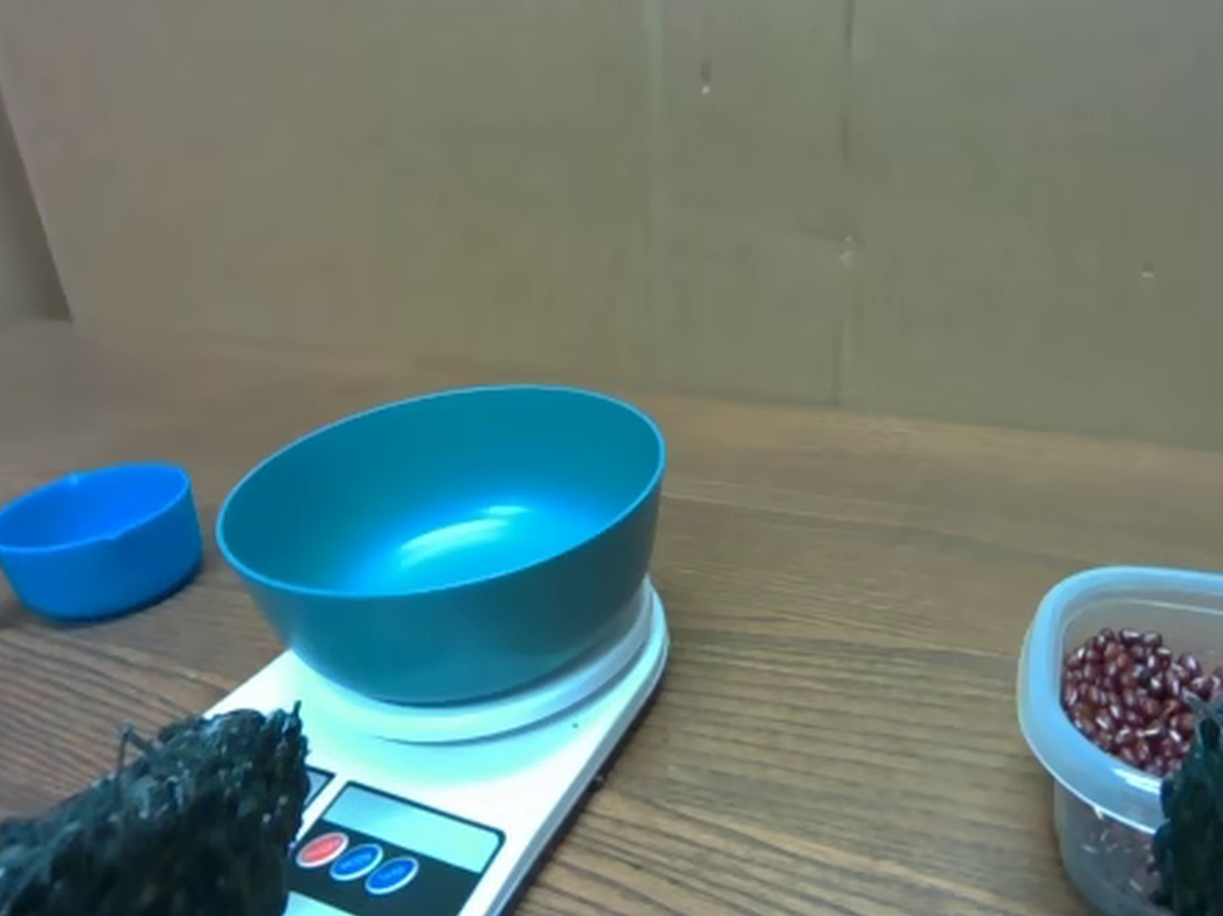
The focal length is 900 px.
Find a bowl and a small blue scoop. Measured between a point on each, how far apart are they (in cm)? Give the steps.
Bowl: pixel (433, 535), depth: about 41.9 cm
Small blue scoop: pixel (65, 560), depth: about 41.7 cm
Gap across the image: about 17.4 cm
Depth gap = 41.9 - 41.7 = 0.2 cm
Straight-line distance = sqrt(gap across the image^2 + depth gap^2) = sqrt(17.4^2 + 0.2^2) = 17.4 cm
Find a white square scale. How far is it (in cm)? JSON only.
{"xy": [444, 795], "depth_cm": 30.7}
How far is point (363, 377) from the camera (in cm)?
74.7
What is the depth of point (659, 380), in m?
0.706
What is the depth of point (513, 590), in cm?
28.8
